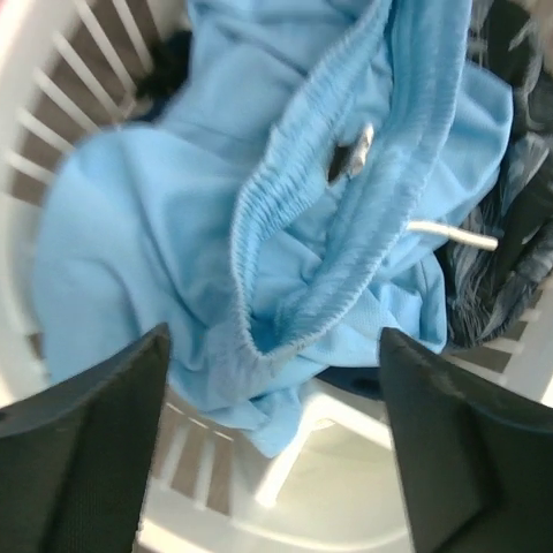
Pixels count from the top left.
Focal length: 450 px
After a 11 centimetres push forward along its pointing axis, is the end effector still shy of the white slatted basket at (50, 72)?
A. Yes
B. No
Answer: A
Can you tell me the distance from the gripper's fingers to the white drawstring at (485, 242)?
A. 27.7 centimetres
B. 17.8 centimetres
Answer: B
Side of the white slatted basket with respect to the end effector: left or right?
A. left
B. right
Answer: A
